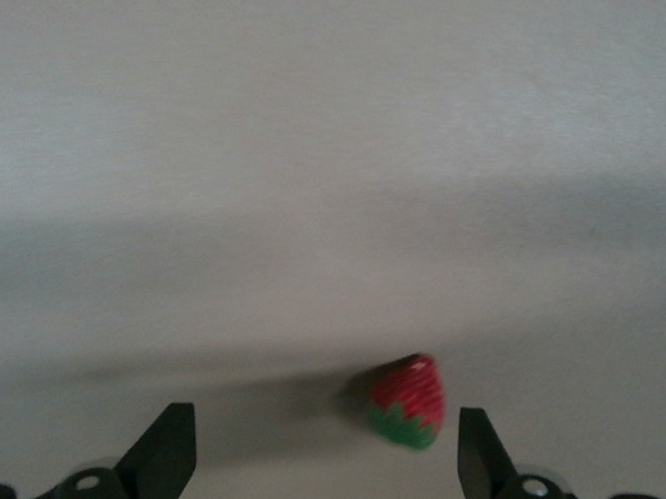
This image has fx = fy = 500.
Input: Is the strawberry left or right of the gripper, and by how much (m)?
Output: Right: 0.029m.
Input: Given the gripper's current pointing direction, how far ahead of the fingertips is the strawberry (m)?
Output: 0.021m.
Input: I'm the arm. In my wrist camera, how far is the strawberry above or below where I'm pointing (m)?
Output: Up: 0.004m.
